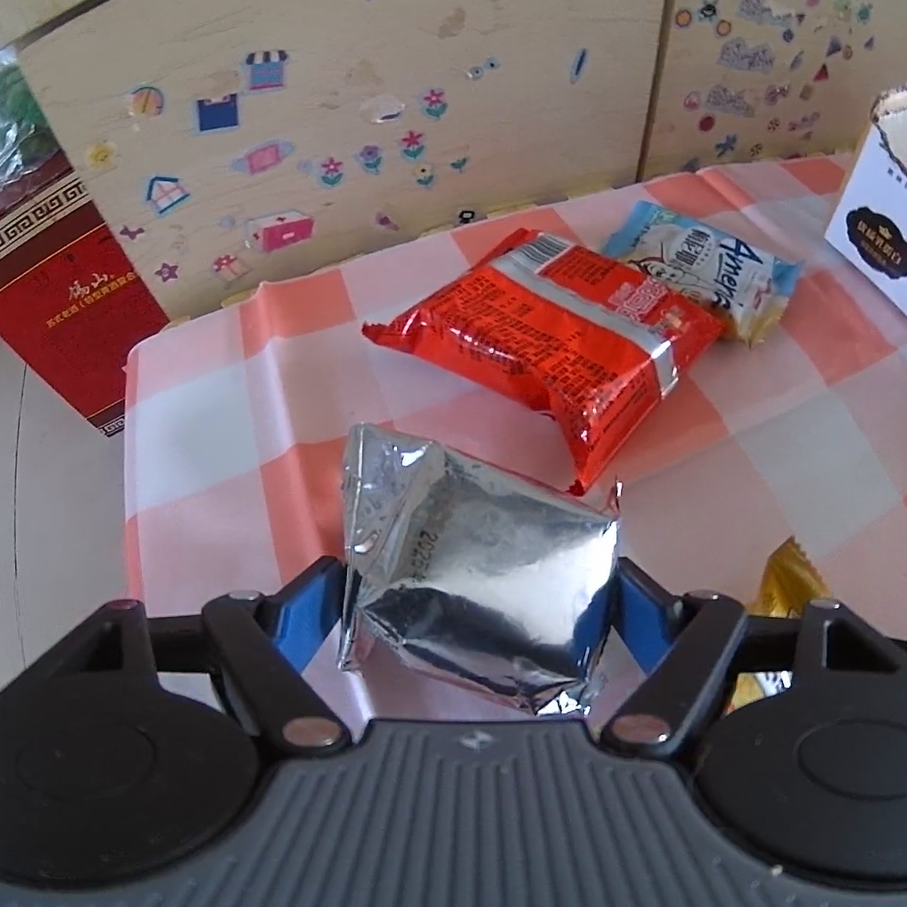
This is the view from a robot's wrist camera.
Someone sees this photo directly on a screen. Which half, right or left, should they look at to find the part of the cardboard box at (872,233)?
right
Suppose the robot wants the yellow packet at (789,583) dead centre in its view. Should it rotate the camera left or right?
right
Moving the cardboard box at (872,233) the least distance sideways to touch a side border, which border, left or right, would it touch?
right
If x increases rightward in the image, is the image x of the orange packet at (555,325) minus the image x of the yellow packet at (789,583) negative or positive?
negative
